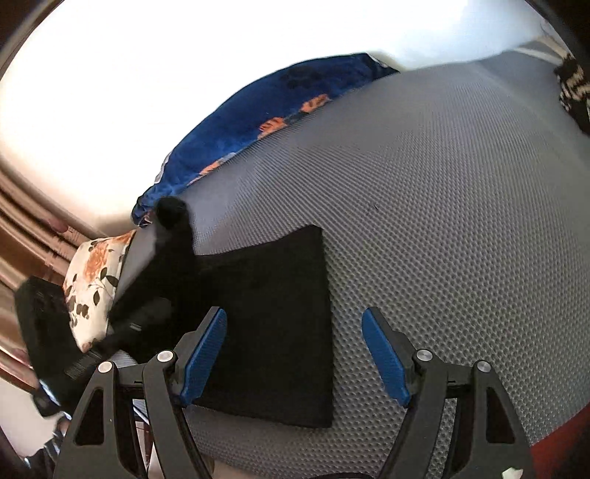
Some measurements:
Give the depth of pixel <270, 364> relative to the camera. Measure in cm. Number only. 19.8
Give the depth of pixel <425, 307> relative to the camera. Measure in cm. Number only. 15.3
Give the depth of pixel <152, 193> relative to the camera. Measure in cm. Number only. 55.2
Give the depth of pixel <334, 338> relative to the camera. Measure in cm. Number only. 18.4
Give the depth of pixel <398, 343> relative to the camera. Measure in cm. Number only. 7.8
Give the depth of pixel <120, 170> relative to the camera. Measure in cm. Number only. 56.8
